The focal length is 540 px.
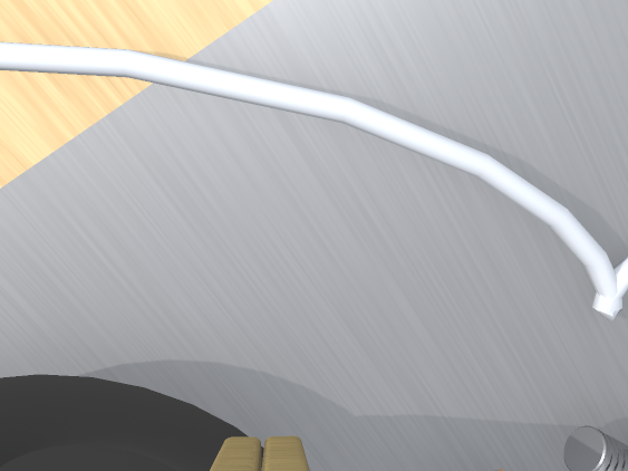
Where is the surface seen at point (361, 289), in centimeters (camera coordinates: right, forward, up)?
(1.3, 14.3, -1.4)

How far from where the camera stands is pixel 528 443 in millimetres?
164

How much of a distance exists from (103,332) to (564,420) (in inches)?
5.27

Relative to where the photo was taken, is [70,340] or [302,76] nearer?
[302,76]

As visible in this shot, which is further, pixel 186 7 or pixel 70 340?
pixel 70 340

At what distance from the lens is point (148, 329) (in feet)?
0.479

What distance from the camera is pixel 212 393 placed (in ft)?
0.506

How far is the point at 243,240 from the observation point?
13.7 centimetres

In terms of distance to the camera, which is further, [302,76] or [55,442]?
[55,442]

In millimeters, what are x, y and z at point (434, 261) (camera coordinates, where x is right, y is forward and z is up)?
(31, 141, -7)

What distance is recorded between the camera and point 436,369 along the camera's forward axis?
0.503ft

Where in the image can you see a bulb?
(614, 462)

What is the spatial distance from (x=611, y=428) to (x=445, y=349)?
0.058m

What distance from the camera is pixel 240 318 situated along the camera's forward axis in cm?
14.6

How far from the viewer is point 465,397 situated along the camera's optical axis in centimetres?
15.7

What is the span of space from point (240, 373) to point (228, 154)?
6.2 cm

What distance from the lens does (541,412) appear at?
0.524 ft

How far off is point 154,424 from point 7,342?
46 millimetres
